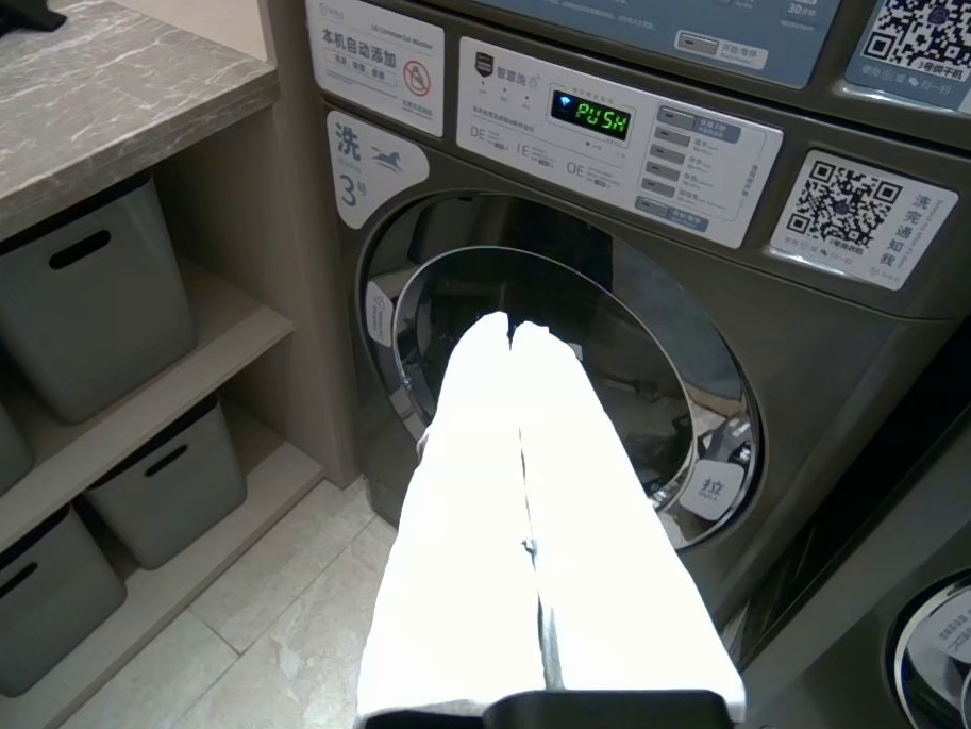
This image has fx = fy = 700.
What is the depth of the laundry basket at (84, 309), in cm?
85.0
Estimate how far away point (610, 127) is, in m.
0.557
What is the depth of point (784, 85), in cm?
46.5
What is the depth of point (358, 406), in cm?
115.7
